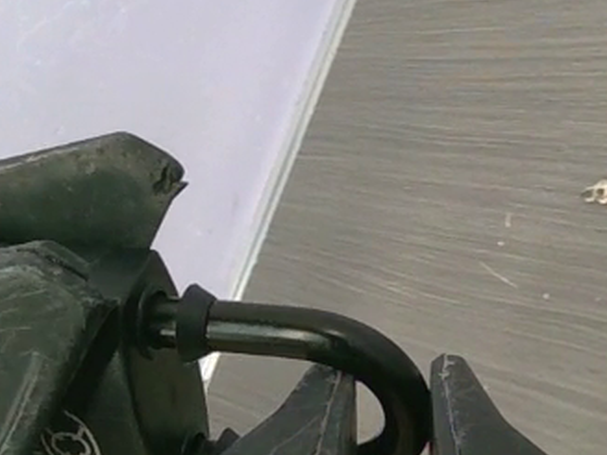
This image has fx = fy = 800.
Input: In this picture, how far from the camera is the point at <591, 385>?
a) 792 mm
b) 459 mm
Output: b) 459 mm
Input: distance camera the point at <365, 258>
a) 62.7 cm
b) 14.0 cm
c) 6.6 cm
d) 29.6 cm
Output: a) 62.7 cm
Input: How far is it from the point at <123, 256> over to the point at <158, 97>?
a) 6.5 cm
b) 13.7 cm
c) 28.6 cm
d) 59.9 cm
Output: d) 59.9 cm
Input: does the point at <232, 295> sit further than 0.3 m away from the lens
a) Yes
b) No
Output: a) Yes
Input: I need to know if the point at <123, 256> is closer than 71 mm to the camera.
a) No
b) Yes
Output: a) No
